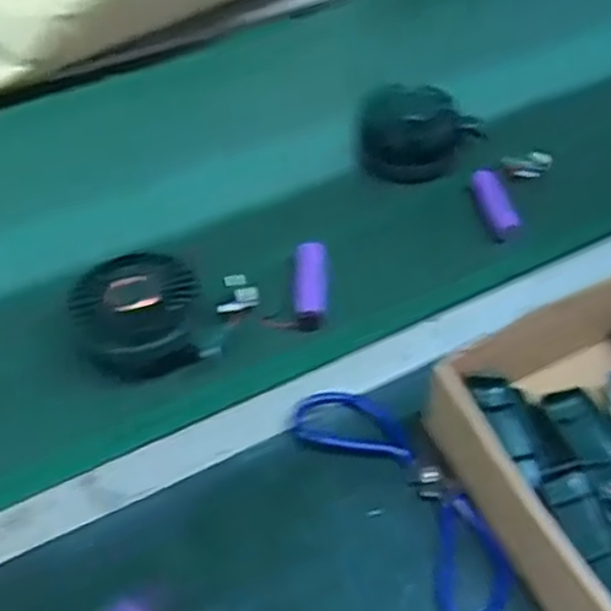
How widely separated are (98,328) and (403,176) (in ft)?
0.930

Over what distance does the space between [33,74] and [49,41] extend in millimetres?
32

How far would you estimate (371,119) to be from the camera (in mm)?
689

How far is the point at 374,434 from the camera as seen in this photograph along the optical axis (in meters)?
0.509

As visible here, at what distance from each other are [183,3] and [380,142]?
0.761ft

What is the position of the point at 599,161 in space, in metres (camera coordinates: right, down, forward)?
(0.234, -0.114, 0.644)

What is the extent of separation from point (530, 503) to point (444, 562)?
77 millimetres

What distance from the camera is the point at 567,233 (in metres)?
0.652

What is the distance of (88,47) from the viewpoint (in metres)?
0.757

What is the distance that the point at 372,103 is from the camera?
0.688m

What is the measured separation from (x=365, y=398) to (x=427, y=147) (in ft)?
0.833

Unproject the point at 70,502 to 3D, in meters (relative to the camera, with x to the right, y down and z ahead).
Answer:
(-0.134, 0.114, 0.486)

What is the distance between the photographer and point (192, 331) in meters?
0.563

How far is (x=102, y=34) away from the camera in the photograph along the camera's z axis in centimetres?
75.7

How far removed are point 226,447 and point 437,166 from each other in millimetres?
297

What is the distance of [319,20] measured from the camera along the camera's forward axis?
85.9 cm

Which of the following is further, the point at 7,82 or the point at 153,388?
the point at 7,82

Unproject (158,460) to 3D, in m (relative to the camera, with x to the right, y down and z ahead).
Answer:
(-0.089, 0.096, 0.514)

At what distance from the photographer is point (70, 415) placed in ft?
2.146
